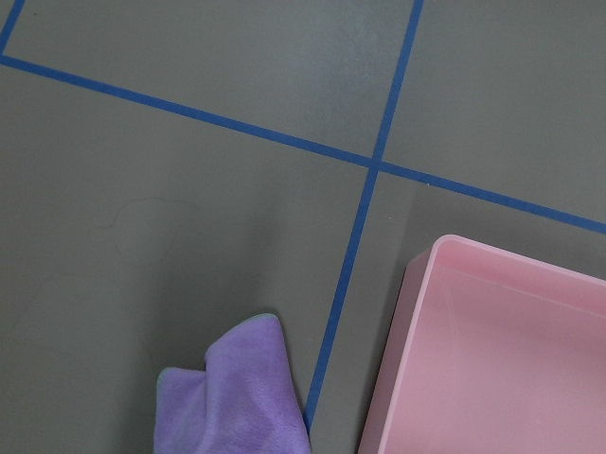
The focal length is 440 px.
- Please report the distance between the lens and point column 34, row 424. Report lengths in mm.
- About 393 mm.
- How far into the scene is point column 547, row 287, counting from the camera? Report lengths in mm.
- About 378 mm.
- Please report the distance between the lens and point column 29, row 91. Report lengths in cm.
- About 43.8 cm.
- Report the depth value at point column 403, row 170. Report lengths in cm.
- About 43.8 cm.
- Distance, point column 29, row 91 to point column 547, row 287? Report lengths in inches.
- About 20.7 in.
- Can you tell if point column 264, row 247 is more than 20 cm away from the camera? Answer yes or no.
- Yes.
